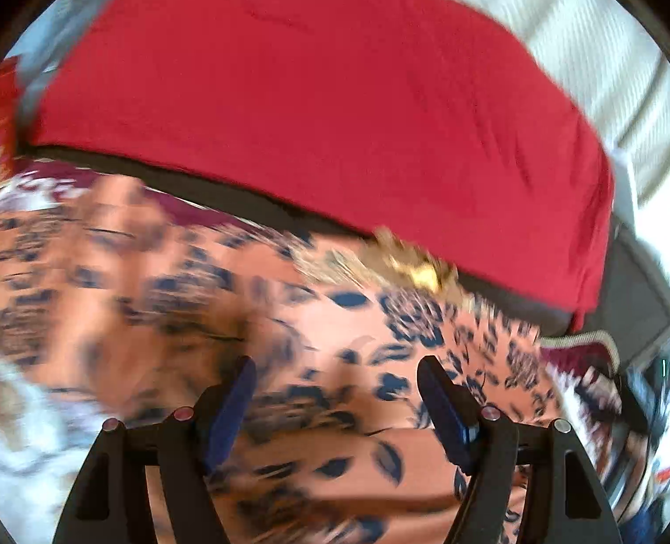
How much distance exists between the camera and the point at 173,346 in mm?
150

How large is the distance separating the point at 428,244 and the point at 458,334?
14.5 centimetres

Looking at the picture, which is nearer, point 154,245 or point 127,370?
point 127,370

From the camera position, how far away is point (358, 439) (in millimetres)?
150

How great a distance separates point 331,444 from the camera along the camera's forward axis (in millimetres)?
143

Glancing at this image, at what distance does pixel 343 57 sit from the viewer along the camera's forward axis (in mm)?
295

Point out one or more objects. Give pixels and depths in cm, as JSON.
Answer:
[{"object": "red cloth", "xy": [336, 96], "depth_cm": 30.5}]

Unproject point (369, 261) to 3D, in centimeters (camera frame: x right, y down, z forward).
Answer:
(3.6, -1.1, 28.3)

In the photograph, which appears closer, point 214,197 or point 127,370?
point 127,370

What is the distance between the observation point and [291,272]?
235 mm

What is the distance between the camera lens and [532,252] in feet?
1.349

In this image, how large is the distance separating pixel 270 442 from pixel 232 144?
0.314 meters

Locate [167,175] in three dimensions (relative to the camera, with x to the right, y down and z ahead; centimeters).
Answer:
(-20.7, -12.3, 27.8)

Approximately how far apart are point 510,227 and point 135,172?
56.9cm

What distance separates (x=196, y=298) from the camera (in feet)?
0.596

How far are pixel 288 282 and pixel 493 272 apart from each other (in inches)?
13.66

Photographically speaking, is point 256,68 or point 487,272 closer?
point 256,68

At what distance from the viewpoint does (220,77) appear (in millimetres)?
267
